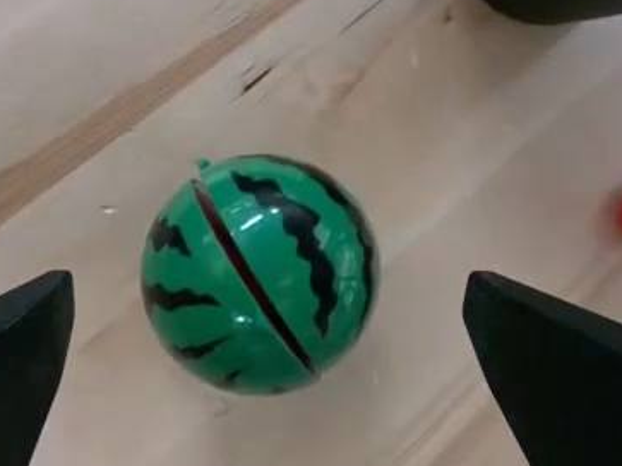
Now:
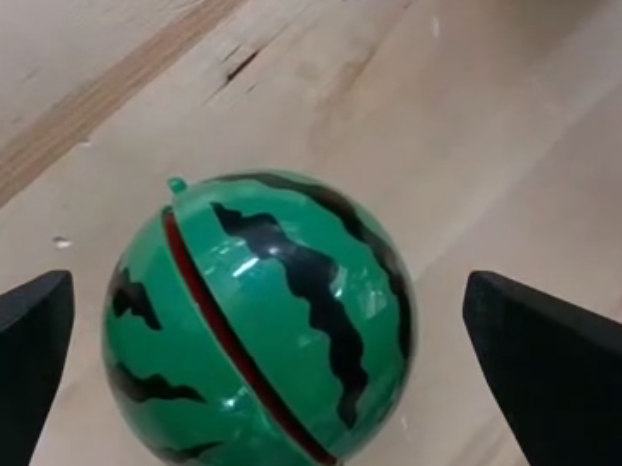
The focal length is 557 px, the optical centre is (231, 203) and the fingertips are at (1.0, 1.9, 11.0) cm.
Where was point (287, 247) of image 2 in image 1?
[285, 203]
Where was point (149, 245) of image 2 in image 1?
[183, 201]
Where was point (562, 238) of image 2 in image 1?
[515, 236]
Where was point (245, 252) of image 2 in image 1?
[255, 206]
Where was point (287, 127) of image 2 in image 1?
[290, 129]
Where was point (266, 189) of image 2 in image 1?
[272, 164]
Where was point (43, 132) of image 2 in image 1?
[99, 122]
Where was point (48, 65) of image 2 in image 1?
[106, 71]
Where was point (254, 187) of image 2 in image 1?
[263, 163]
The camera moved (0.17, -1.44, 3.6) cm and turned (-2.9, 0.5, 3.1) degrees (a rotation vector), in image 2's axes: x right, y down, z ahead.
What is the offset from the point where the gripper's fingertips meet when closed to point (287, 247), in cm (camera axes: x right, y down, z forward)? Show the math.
In image 1: (285, 203)
Lens distortion: small
Without the rotation = (285, 203) rotated by (2.9, -0.5, -3.1) degrees = (279, 172)
Parallax in y = 172 − 247 = -75 px
Pixels from centre = 172 − 203 = -31 px
Depth = (focal length × move down − pixels from centre × move ahead) / parallax = (557 × (-1.44) − (-31) × 3.6) / (-75) = (-802.08 − (-111.6)) / (-75) = -690.48 / (-75) = 9.2 cm
Right of the camera = (x − centre x) × depth / focal length = (287 − 231) × 9.2 / 557 = 0.9 cm
Down from the camera = (y − centre y) × depth / focal length = (247 − 203) × 9.2 / 557 = 0.7 cm
Offset = (right, down, depth) − fingertips = (0.9, 0.7, 9.2) − (1.0, 1.9, 11.0) = (-0.1, -1.2, -1.8) cm
Between the fingers? maybe
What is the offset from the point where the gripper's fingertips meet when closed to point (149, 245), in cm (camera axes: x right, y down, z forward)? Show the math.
In image 1: (183, 201)
Lens distortion: small
Without the rotation = (183, 201) rotated by (2.9, -0.5, -3.1) degrees = (177, 176)
Parallax in y = 176 − 245 = -69 px
Pixels from centre = 176 − 203 = -27 px
Depth = (focal length × move down − pixels from centre × move ahead) / parallax = (557 × (-1.44) − (-27) × 3.6) / (-69) = (-802.08 − (-97.2)) / (-69) = -704.88 / (-69) = 10.2 cm
Right of the camera = (x − centre x) × depth / focal length = (149 − 231) × 10.2 / 557 = -1.5 cm
Down from the camera = (y − centre y) × depth / focal length = (245 − 203) × 10.2 / 557 = 0.8 cm
Offset = (right, down, depth) − fingertips = (-1.5, 0.8, 10.2) − (1.0, 1.9, 11.0) = (-2.5, -1.1, -0.8) cm
Between the fingers? maybe
